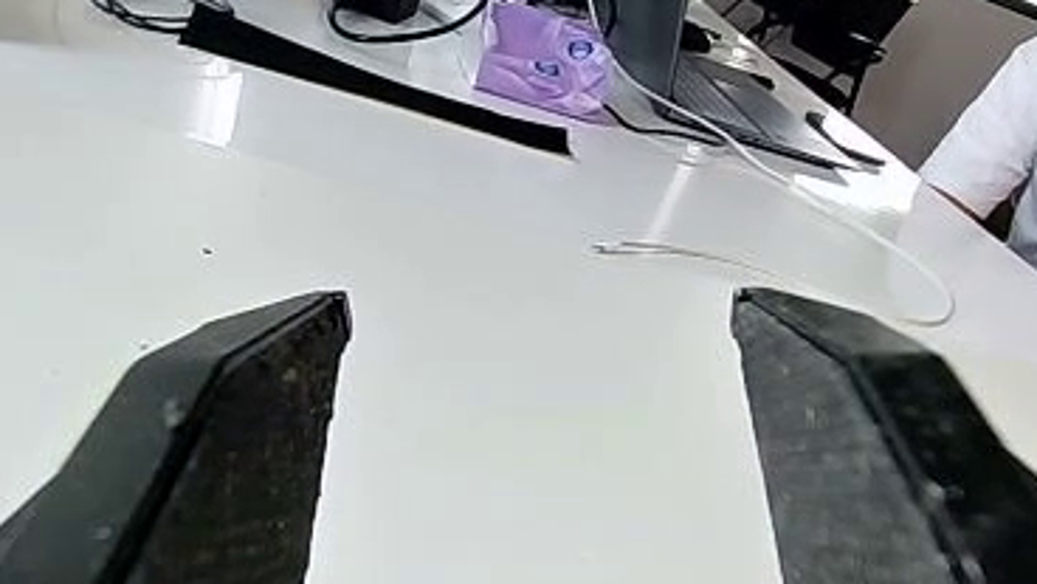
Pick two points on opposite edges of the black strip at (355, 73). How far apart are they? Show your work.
Physical size ≈ 28.8 cm
Edge pixels: (190, 24), (568, 138)
Size in pixels = √((568 − 190)² + (138 − 24)²) = 395 px
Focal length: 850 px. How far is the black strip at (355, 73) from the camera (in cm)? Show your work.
Depth = focal length × physical size / size in pixels = 850 × 28.8 / 395 = 62.0 cm
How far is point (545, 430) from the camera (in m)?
0.350
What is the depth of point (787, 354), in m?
0.085
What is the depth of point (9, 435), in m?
0.254
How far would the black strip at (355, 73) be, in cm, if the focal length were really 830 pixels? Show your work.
Depth = focal length × physical size / size in pixels = 830 × 28.8 / 395 = 60.5 cm
